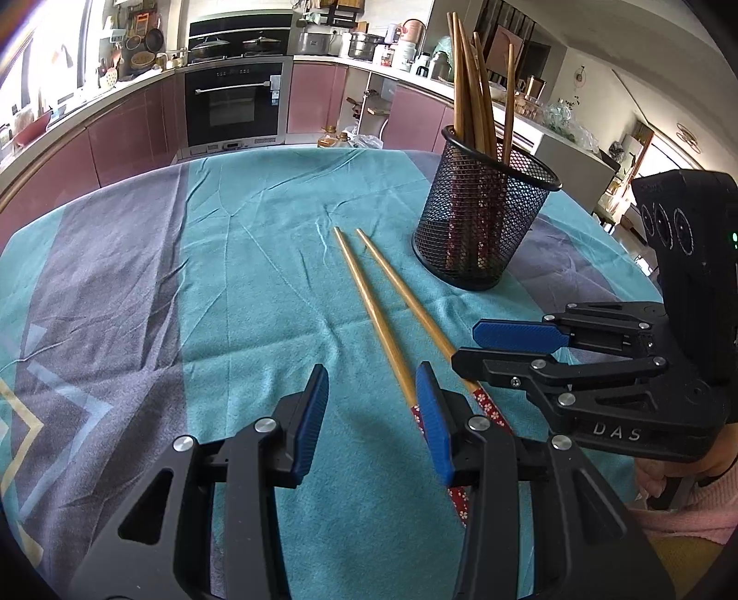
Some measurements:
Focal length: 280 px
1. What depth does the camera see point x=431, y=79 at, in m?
0.942 m or so.
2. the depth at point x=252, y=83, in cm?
148.9 cm from the camera.
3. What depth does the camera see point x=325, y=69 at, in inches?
The depth is 62.9 in.
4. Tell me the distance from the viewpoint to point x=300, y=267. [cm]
Its depth is about 17.9 cm.
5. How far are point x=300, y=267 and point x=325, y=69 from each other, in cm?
It comes to 223.8 cm.
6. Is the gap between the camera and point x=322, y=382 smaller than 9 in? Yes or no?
Yes
